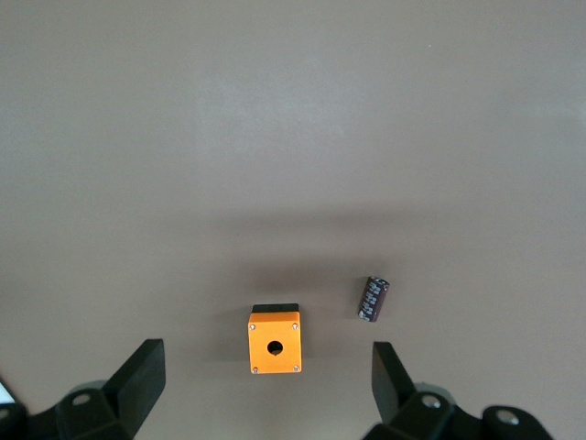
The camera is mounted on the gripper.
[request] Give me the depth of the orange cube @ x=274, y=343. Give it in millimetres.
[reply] 505 mm.
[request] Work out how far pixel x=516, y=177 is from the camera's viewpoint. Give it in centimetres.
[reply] 51.5 cm.
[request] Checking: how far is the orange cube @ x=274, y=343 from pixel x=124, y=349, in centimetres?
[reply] 24.9 cm.
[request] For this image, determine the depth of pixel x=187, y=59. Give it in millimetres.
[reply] 481 mm.
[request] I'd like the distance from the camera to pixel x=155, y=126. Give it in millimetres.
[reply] 496 mm.
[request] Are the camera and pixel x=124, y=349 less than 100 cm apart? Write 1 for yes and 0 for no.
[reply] 1
